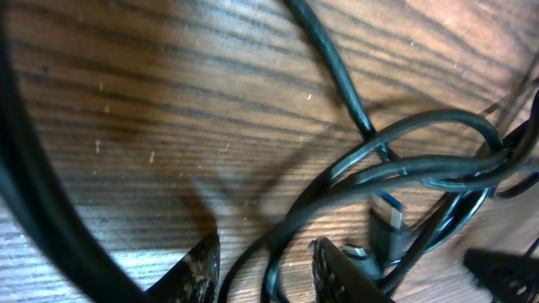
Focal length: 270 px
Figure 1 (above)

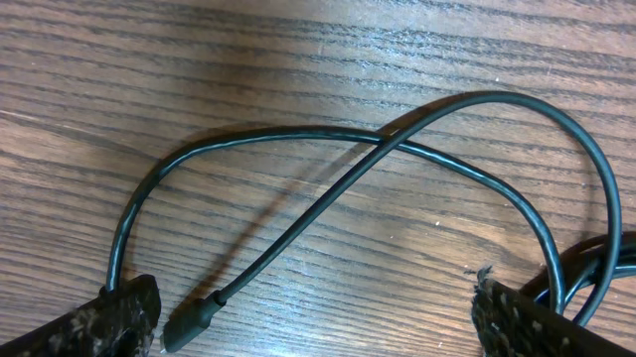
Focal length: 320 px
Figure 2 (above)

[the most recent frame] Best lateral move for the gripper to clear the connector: right.
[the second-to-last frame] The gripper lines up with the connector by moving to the right.
